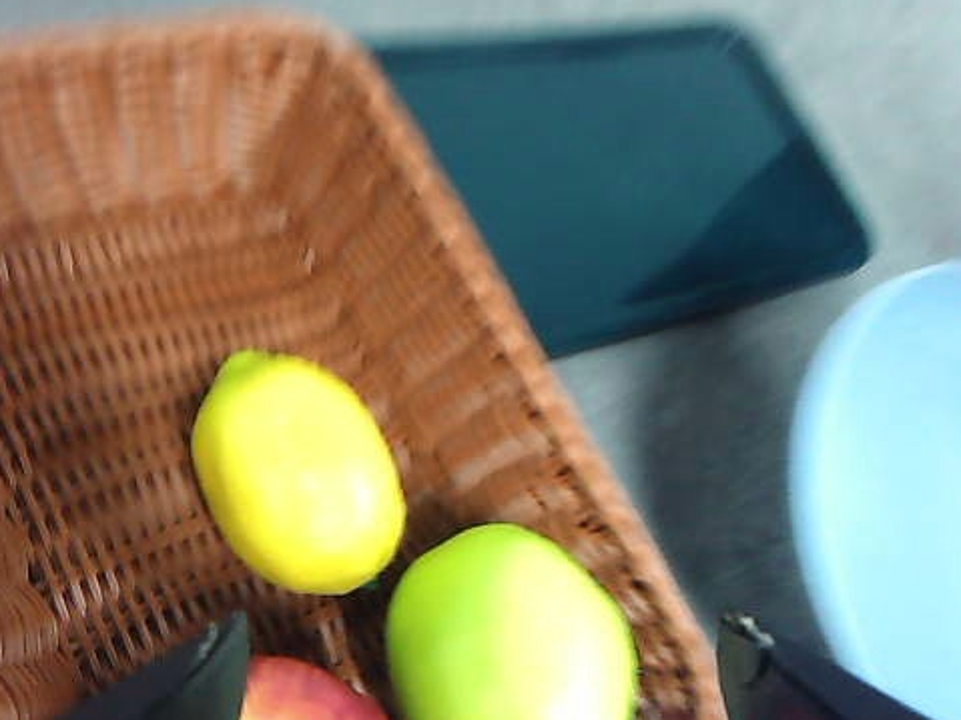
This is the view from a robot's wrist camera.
grip width for the yellow lemon seen at (295, 472) (millimeters) = 55
the yellow lemon seen at (295, 472) / the brown wicker basket seen at (13, 257) distance (millimeters) = 132
the yellow lemon seen at (295, 472) max extent (millimeters) = 78
further back: the yellow lemon seen at (295, 472) or the brown wicker basket seen at (13, 257) = brown wicker basket
